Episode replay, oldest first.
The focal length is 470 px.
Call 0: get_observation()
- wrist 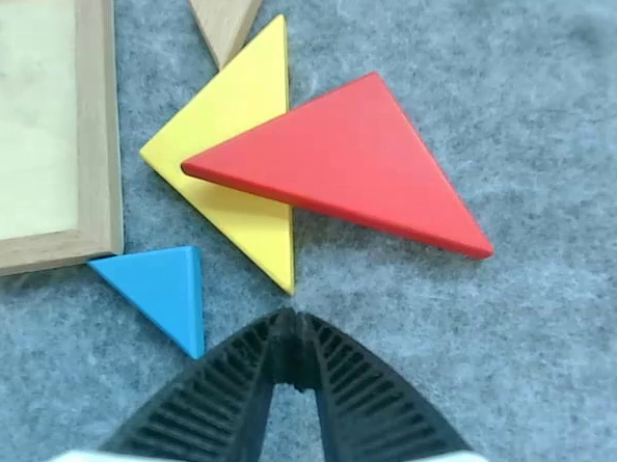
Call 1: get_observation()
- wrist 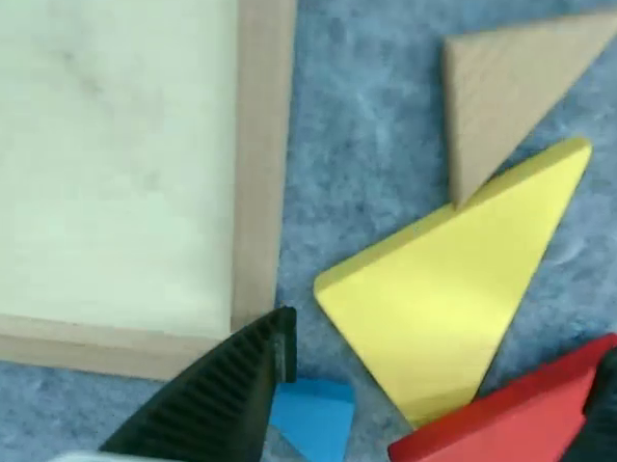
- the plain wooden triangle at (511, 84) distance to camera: 87 mm
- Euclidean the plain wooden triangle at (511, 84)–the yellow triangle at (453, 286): 45 mm
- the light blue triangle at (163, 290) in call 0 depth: 139 mm
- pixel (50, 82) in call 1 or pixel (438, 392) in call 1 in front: pixel (50, 82) in call 1
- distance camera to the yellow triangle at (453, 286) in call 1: 107 mm
